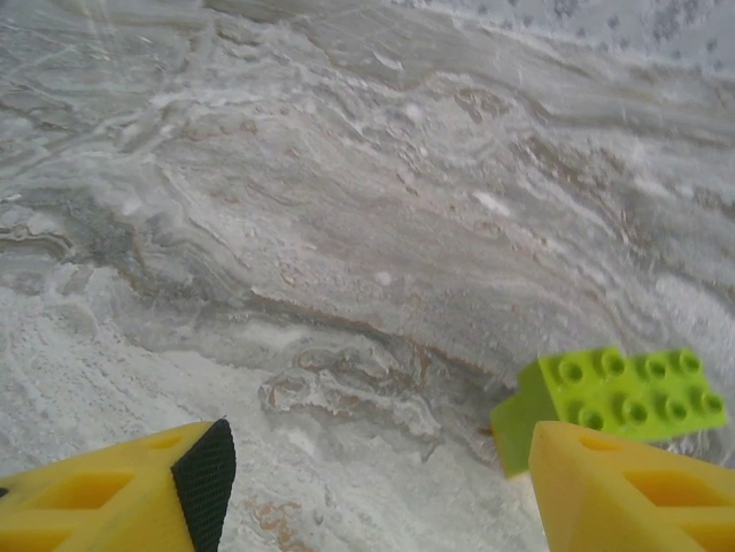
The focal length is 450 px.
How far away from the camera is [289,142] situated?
0.35 meters

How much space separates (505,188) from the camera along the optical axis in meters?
0.36

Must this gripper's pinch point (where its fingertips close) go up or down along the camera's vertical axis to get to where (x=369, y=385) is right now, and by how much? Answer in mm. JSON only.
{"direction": "down", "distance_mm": 29}

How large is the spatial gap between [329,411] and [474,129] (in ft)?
0.89

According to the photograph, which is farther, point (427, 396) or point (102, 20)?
point (102, 20)

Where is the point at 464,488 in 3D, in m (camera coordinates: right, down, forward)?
(0.050, 0.115, 0.244)

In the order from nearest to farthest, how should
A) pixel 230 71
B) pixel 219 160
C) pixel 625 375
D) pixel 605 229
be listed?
pixel 625 375 < pixel 219 160 < pixel 605 229 < pixel 230 71

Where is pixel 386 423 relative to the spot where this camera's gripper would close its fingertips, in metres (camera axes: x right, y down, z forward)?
(0.006, 0.048, 0.163)

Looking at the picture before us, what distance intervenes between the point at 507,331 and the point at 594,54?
367mm

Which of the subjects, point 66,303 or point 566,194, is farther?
point 566,194

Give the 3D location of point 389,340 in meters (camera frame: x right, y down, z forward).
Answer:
(0.010, 0.040, 0.282)

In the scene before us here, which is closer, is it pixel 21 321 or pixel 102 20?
pixel 21 321

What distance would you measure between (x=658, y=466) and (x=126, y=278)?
0.29 m

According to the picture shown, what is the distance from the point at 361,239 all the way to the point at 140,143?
18.0 cm

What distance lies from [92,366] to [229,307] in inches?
3.13

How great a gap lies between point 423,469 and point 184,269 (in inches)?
7.42

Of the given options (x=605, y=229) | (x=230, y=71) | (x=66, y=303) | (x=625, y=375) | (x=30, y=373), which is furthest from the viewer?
(x=230, y=71)

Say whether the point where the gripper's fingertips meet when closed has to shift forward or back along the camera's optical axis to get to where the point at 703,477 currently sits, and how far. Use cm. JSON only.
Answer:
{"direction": "back", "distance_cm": 2.7}

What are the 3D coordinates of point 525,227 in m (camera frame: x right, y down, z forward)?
(0.117, -0.038, 0.345)

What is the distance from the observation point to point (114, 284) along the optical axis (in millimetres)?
274

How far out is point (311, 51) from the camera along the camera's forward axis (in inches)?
16.38

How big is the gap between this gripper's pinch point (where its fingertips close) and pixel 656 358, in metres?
0.14

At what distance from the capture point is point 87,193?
30.4 centimetres

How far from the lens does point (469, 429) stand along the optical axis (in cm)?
26.1

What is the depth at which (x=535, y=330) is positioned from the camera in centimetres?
30.0

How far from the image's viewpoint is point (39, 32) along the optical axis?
14.76 inches

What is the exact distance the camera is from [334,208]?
32.8 centimetres
